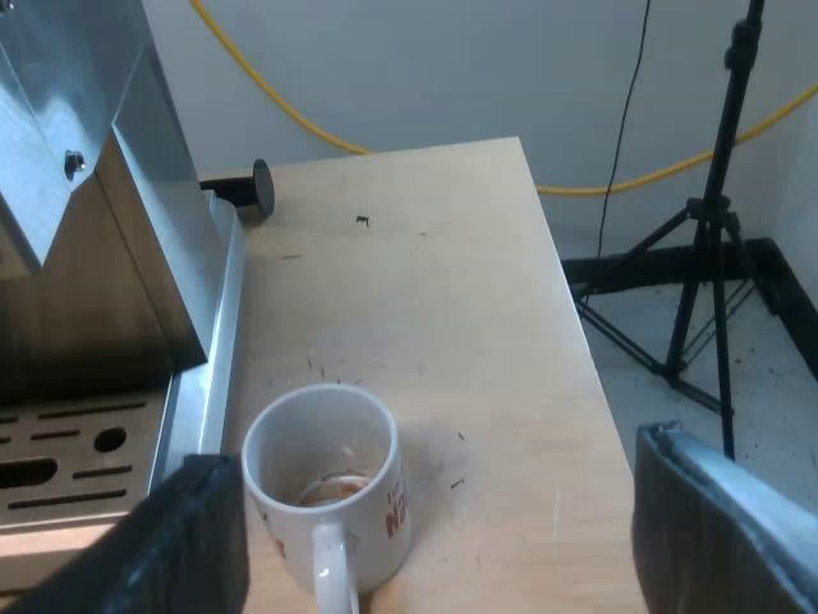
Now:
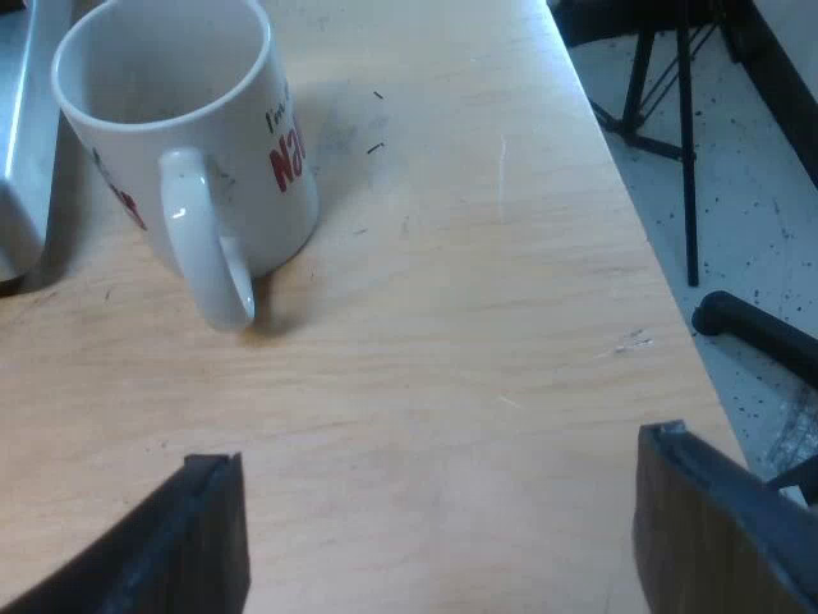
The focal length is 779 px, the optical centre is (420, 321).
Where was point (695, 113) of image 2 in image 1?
[734, 363]
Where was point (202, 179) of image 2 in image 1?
[341, 546]
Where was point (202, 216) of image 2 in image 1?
[339, 575]
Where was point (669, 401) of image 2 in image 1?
out of view
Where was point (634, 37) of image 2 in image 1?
[679, 287]
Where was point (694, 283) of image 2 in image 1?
hidden
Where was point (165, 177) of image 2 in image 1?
[316, 548]
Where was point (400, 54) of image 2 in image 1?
[479, 400]
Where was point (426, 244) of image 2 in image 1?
[494, 577]
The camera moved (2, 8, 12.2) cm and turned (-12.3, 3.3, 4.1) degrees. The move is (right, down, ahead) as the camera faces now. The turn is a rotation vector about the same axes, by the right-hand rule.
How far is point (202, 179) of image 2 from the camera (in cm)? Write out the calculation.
In image 1: (341, 546)
Lens distortion: small
Corrected for the turn = (341, 546) rotated by (12.3, -3.3, -4.1) degrees = (309, 380)
Shift in y = 380 − 179 = 201 px
Pixels from centre = 380 − 321 = 59 px
Depth = (focal length × move down − pixels from centre × move ahead) / shift = (779 × 8 − 59 × 12.2) / 201 = (6232 − 719.8) / 201 = 5512.2 / 201 = 27.4 cm
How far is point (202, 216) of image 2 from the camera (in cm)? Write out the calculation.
In image 1: (339, 575)
Lens distortion: small
Corrected for the turn = (339, 575) rotated by (12.3, -3.3, -4.1) degrees = (310, 407)
Shift in y = 407 − 216 = 191 px
Pixels from centre = 407 − 321 = 86 px
Depth = (focal length × move down − pixels from centre × move ahead) / shift = (779 × 8 − 86 × 12.2) / 191 = (6232 − 1049.2) / 191 = 5182.8 / 191 = 27.1 cm
